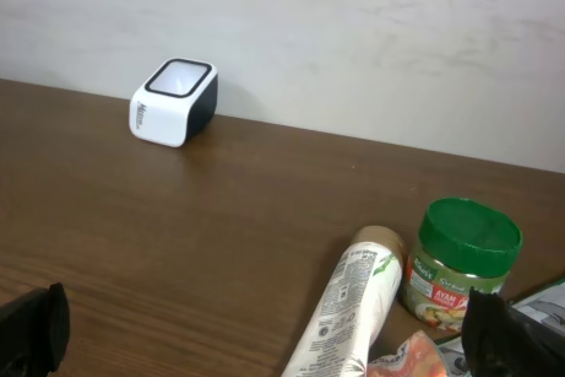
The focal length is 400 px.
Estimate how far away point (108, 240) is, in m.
0.372
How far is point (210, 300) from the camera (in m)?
0.318
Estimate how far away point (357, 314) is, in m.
0.247
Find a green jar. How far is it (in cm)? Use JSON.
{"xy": [465, 251], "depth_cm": 26.6}
